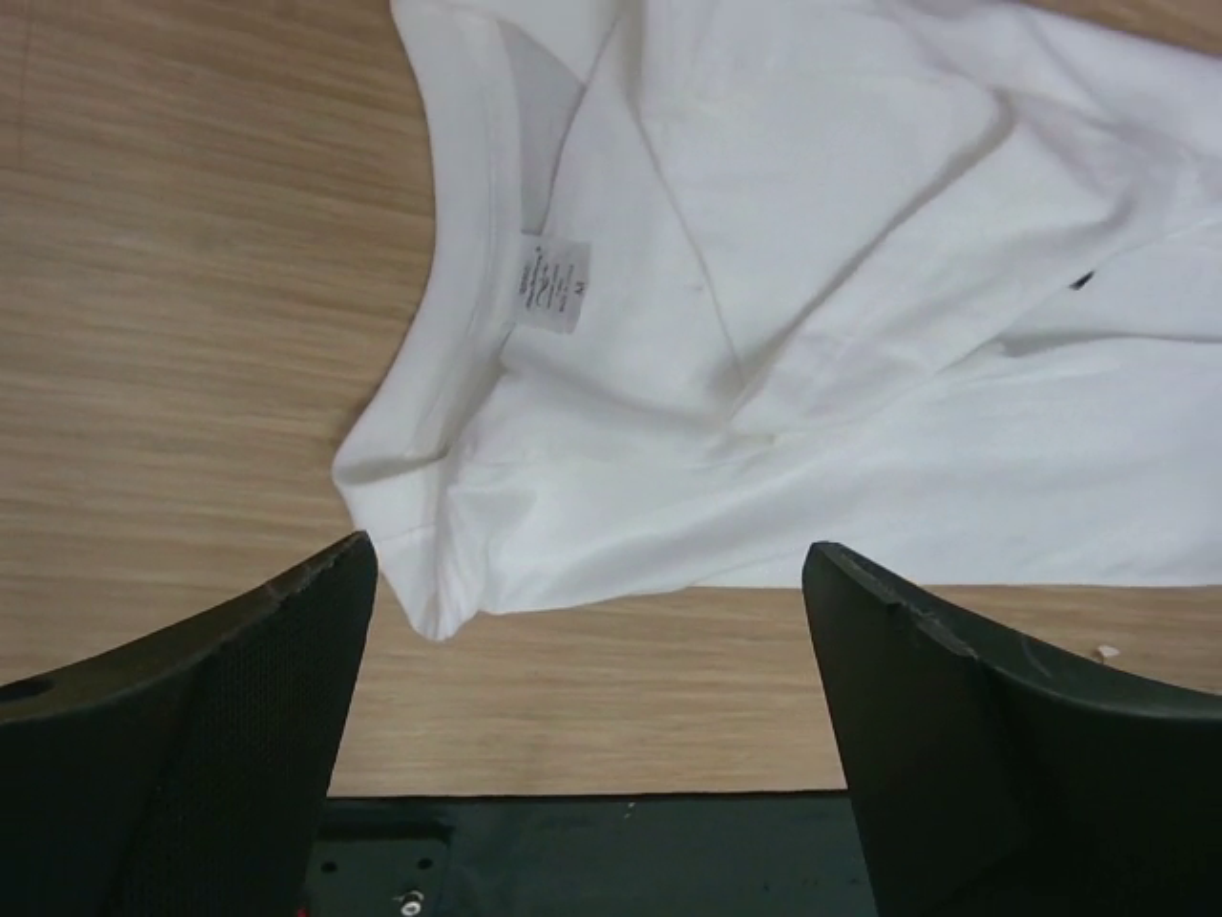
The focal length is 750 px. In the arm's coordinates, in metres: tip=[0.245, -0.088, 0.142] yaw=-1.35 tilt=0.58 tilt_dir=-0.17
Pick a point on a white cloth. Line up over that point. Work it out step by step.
White cloth: at (842, 205)
Where the gripper would land: (509, 391)
Offset right in the image ≈ 0.124 m
Offset up in the image ≈ 0.063 m
Image right, in the arm's axes = (cos(yaw), sin(yaw)) = (cos(-1.35), sin(-1.35)) = (0.219, -0.976)
Image up, in the arm's axes = (-sin(yaw), cos(yaw)) = (0.976, 0.219)
Move = offset right · image right + offset up · image up = 0.124 · (0.219, -0.976) + 0.063 · (0.976, 0.219) = (0.089, -0.107) m
New position = tip + move = (0.245, -0.088) + (0.089, -0.107) = (0.334, -0.195) m
Distance to move = √(0.089² + (-0.107)²) = 0.139 m
Lined up before the move (within 0.02 m)? 0.139 ≥ 0.02, so no
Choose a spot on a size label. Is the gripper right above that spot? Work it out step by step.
Size label: at (554, 277)
Where the gripper would land: (509, 391)
Offset right in the image ≈ 0.017 m
Offset up in the image ≈ 0.040 m
Image right, in the arm's axes = (cos(yaw), sin(yaw)) = (cos(-1.35), sin(-1.35)) = (0.219, -0.976)
Image up, in the arm's axes = (-sin(yaw), cos(yaw)) = (0.976, 0.219)
Move = offset right · image right + offset up · image up = 0.017 · (0.219, -0.976) + 0.040 · (0.976, 0.219) = (0.043, -0.008) m
New position = tip + move = (0.245, -0.088) + (0.043, -0.008) = (0.288, -0.096) m
Distance to move = √(0.043² + (-0.008)²) = 0.044 m
Lined up (within 0.02 m)? 0.044 ≥ 0.02, so no
